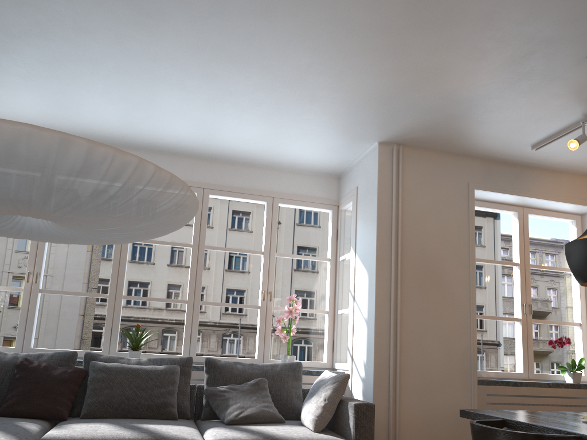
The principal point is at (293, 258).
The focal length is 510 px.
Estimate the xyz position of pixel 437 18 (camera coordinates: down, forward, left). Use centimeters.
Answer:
(-131, 276, -78)

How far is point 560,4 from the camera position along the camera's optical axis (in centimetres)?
261

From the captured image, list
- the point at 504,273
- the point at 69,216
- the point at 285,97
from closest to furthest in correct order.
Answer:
the point at 69,216 < the point at 285,97 < the point at 504,273

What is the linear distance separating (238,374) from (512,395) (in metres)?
2.45

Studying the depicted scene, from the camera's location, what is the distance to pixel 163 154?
485 cm

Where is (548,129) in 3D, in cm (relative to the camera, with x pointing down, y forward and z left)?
(-101, 400, -201)

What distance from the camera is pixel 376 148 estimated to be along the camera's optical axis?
442 centimetres

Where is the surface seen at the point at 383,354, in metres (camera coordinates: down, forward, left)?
(0.78, 4.09, -0.73)

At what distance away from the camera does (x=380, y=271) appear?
421 centimetres

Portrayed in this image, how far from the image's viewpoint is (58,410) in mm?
3421

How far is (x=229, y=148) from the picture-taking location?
4707 mm

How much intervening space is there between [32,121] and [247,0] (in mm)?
2585

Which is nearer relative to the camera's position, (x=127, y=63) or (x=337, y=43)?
(x=337, y=43)

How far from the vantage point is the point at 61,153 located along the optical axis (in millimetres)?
1710

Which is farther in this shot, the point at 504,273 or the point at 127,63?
the point at 504,273

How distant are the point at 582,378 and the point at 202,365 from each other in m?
3.58

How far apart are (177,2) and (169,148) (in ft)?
6.95

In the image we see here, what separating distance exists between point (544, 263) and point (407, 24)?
195 ft

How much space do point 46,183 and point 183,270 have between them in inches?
2290

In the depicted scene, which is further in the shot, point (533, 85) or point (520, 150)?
point (520, 150)

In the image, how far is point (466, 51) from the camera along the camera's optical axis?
3.05 metres

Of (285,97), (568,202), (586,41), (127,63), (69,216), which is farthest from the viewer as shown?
(568,202)

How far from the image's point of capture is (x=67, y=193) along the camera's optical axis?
1861mm
